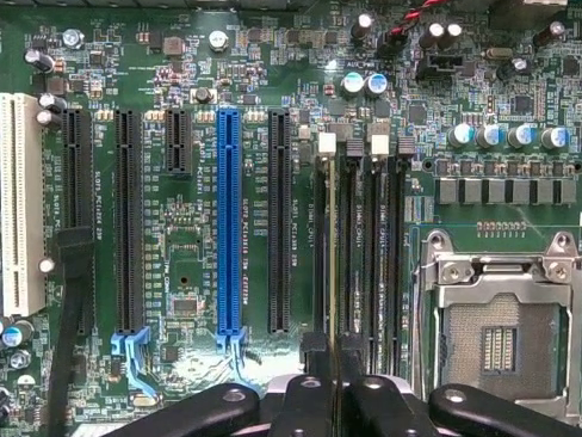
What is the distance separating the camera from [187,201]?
19.7 cm

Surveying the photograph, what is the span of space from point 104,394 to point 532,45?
23.5cm

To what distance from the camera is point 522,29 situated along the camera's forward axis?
0.19 m

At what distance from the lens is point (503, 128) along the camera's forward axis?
0.646 feet

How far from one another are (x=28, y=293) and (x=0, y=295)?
0.02 m

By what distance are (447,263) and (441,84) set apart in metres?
0.08

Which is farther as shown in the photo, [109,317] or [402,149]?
[109,317]

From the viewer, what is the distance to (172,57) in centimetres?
19.2

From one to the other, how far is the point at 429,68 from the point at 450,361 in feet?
0.40

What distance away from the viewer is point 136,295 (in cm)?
19.5

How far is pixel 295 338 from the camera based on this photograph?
202mm

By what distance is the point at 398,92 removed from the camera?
195mm

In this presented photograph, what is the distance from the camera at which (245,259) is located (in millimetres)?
199

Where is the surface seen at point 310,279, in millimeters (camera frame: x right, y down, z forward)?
(8, 26, 200)

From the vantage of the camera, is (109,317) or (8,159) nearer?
(8,159)

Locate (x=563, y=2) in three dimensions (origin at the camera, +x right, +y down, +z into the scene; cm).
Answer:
(10.0, -7.9, 16.5)

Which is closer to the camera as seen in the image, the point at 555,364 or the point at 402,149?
the point at 402,149

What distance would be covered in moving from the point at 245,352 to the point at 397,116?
11.9 cm

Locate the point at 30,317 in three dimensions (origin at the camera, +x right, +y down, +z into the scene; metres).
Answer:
(-0.109, 0.041, 0.199)

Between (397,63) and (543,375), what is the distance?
14.9cm

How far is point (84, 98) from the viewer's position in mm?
193
